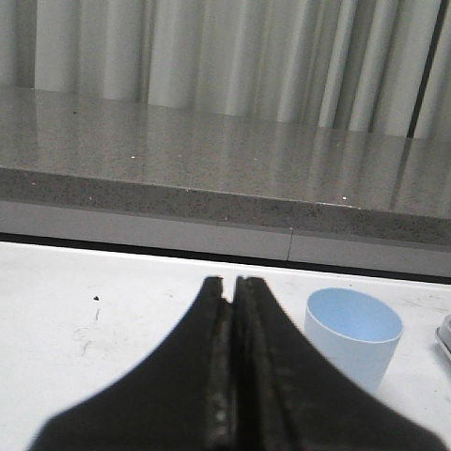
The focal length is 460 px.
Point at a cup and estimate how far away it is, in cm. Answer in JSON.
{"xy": [354, 329], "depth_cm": 40.0}
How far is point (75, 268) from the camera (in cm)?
54.0
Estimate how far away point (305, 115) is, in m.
1.220
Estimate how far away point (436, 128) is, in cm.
121.0
